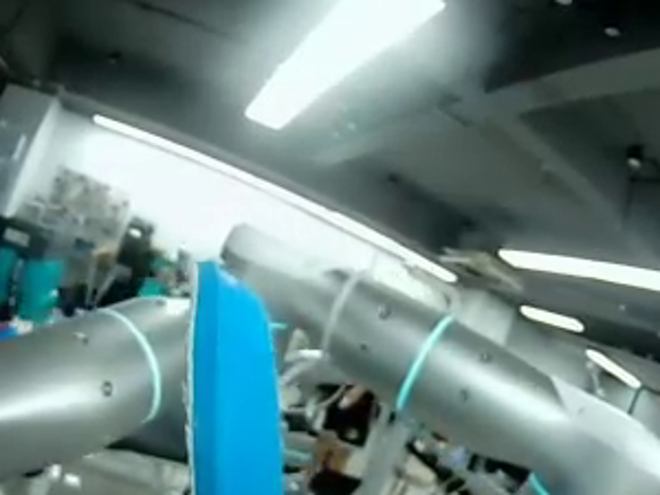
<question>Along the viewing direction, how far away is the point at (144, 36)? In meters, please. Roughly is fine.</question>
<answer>Its depth is about 3.68m.</answer>
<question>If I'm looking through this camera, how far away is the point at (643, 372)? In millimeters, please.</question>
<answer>I'd say 5140mm.</answer>
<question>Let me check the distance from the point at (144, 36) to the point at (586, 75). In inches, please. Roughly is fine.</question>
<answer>Around 138in.</answer>
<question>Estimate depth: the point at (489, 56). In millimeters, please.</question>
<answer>It's 2597mm away.</answer>
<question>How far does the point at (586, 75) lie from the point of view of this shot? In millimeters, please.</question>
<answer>1968mm from the camera.</answer>
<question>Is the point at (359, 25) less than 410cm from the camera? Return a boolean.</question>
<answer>true</answer>
